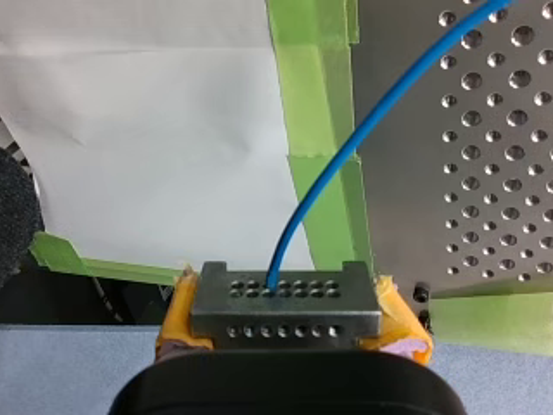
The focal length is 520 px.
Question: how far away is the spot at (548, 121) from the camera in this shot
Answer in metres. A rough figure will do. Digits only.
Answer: 0.24

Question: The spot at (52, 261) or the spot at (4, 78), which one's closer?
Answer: spot at (4, 78)

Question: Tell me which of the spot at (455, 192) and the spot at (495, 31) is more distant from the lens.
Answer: spot at (455, 192)

